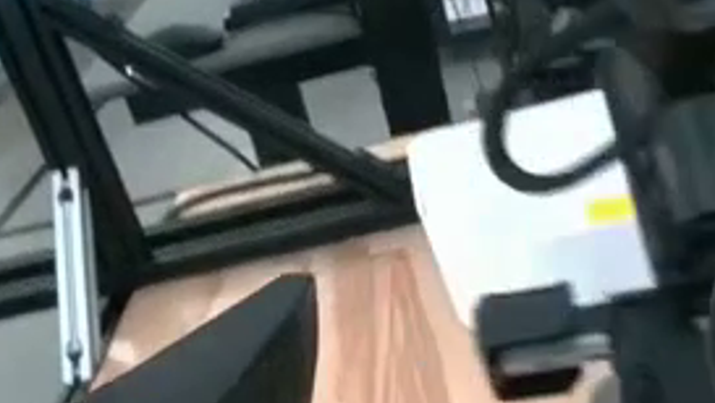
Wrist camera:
Which one is closer to the lens, the spot at column 263, row 338 or the spot at column 158, row 281, in this image?
The spot at column 263, row 338.
The spot at column 682, row 385 is less than 10 cm from camera, true?
No.
Find the distance between the spot at column 92, row 315 and the camera. In cm, please.
60 cm.
Depth comparison between the spot at column 179, row 200 and the spot at column 509, row 197: which is farther?
The spot at column 179, row 200.
